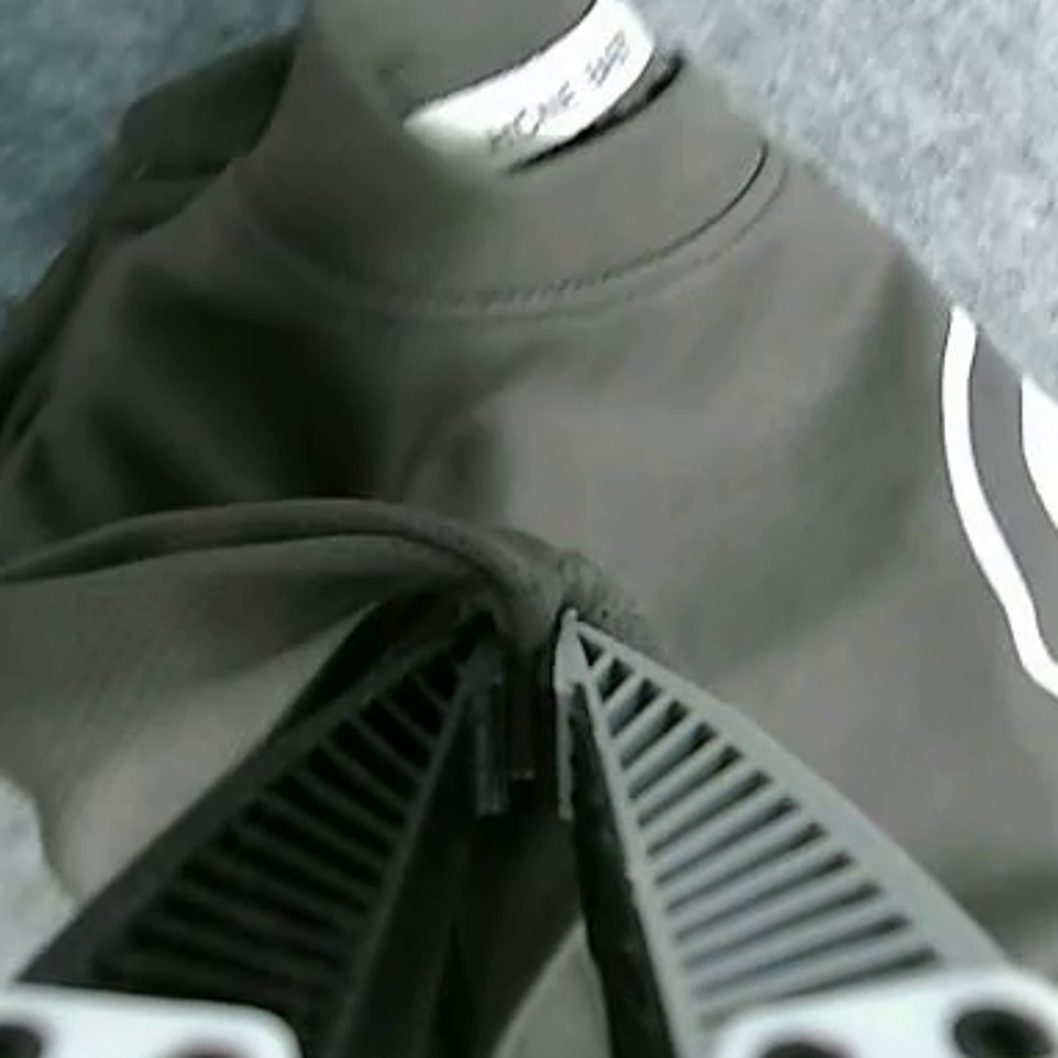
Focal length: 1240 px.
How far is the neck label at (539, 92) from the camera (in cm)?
15.0
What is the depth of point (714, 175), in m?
0.17
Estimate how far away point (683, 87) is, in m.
0.17
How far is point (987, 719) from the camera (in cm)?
19.5
